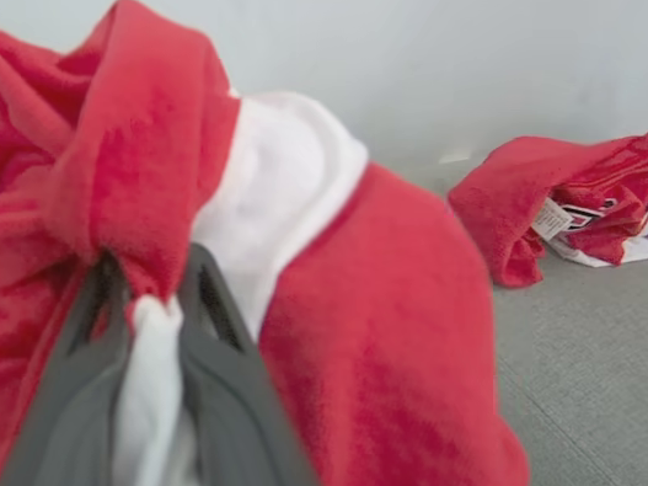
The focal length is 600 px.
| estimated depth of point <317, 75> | 810 mm |
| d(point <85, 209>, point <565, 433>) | 454 mm |
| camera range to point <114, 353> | 77 mm |
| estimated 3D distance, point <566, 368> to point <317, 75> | 471 mm |
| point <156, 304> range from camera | 85 mm |
